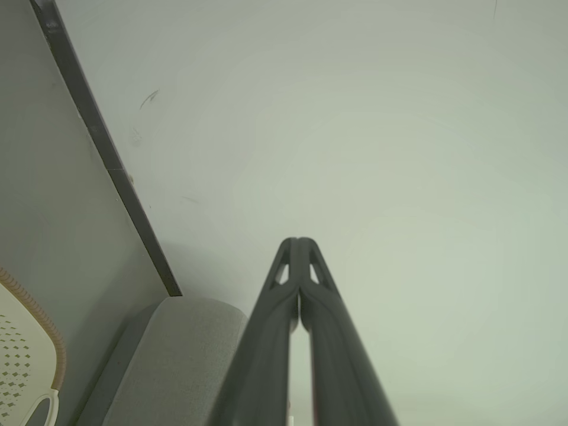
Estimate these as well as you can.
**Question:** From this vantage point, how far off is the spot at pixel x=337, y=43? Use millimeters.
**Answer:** 592 millimetres.

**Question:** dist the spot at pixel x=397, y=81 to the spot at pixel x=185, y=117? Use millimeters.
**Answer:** 476 millimetres.

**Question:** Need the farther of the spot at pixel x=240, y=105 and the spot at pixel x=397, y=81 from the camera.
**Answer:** The spot at pixel x=240, y=105.

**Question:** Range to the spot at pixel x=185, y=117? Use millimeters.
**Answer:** 695 millimetres.

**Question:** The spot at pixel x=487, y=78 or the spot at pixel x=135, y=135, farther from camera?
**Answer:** The spot at pixel x=135, y=135.

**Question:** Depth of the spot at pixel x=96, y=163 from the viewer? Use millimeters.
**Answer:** 783 millimetres.

